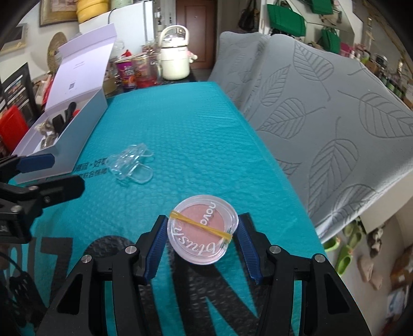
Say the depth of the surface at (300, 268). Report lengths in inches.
Depth: 2.4 in.
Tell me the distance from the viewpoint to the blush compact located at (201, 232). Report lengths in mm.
Maybe 109 mm.
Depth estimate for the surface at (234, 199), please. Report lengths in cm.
I'd say 16.4 cm.
